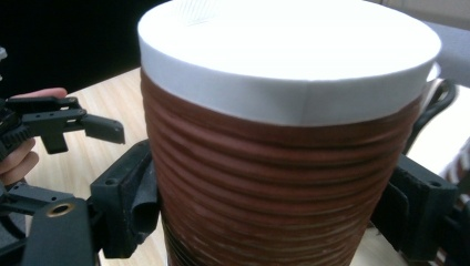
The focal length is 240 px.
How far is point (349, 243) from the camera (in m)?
0.064
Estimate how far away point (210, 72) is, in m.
0.039
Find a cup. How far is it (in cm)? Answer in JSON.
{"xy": [284, 81], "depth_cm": 3.7}
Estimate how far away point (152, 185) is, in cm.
7.3
